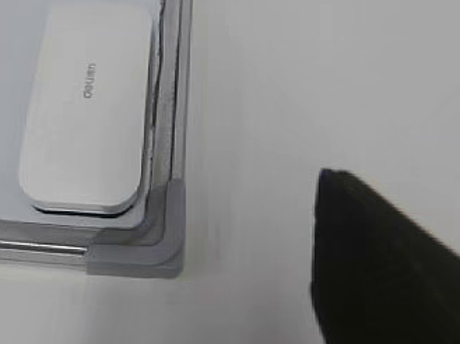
To grasp the eraser located at (87, 108), the gripper must open about 0.063 meters.
From the lens, the white table located at (365, 20) is about 0.436 meters away.
